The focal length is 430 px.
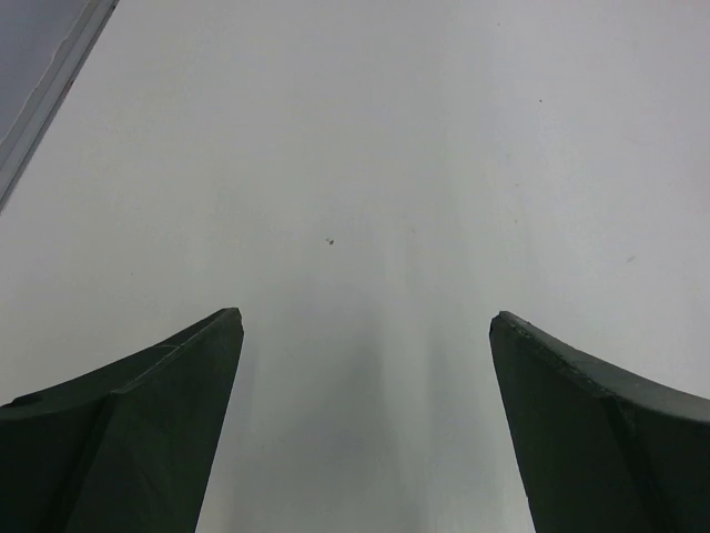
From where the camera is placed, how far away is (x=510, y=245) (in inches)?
9.87

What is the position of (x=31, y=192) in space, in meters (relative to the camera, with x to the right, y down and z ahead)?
(-0.192, -0.044, 0.250)

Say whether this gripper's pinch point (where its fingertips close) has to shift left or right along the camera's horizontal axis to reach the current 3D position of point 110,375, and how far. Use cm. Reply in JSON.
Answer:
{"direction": "left", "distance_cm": 5.2}

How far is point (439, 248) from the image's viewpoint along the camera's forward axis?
247 millimetres

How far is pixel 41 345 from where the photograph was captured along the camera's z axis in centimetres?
20.6

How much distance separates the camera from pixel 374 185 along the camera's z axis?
0.267 meters

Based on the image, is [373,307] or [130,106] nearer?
[373,307]

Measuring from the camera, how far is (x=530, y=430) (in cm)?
11.2

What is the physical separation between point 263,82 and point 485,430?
10.50 inches

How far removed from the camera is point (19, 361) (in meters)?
0.202

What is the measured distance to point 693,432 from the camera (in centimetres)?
5.6

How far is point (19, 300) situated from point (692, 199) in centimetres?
39.7

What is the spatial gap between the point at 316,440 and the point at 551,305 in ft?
0.463

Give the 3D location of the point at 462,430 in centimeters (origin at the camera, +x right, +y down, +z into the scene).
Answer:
(4.7, 7.5, 19.9)

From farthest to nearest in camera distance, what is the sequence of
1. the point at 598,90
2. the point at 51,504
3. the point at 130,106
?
the point at 598,90
the point at 130,106
the point at 51,504

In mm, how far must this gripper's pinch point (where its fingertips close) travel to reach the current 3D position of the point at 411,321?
79

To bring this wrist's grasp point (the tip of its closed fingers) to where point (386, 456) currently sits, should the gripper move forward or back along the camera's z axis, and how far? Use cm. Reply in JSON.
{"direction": "forward", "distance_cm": 4.2}

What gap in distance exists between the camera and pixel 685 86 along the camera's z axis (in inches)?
13.17

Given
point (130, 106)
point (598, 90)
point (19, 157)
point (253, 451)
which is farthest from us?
point (598, 90)

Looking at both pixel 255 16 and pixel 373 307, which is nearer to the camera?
pixel 373 307

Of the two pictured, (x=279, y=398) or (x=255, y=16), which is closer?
(x=279, y=398)

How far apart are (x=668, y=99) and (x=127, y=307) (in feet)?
1.303

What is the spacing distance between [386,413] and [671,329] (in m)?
0.162

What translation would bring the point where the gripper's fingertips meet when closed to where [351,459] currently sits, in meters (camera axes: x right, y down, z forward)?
(-0.005, 0.065, 0.041)

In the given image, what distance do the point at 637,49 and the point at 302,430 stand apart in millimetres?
395

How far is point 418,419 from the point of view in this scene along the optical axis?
200 millimetres

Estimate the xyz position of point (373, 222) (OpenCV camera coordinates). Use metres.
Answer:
(0.007, -0.026, 0.253)
